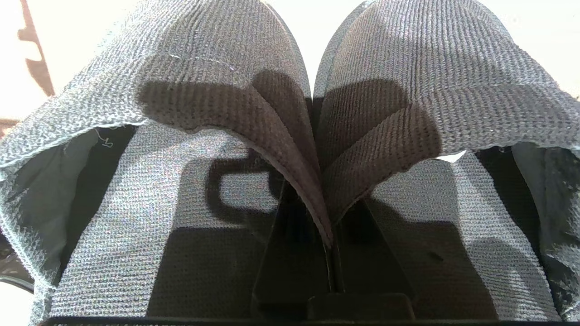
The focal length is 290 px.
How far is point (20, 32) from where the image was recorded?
0.38 metres

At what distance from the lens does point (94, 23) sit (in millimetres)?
376

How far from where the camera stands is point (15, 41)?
38.3 cm

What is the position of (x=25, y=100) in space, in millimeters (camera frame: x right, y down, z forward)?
(-378, -88, 411)

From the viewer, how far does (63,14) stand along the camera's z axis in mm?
371

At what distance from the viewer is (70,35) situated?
381mm

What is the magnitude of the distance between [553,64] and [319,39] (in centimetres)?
32.7

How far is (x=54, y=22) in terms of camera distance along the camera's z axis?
0.38 meters

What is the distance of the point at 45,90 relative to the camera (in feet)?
1.33

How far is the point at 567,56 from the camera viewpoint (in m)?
0.40

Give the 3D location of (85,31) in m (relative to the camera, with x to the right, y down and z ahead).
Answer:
(-0.270, -0.172, 0.379)

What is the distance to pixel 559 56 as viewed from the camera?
39.9cm

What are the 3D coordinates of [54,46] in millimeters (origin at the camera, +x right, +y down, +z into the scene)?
(-316, -154, 385)
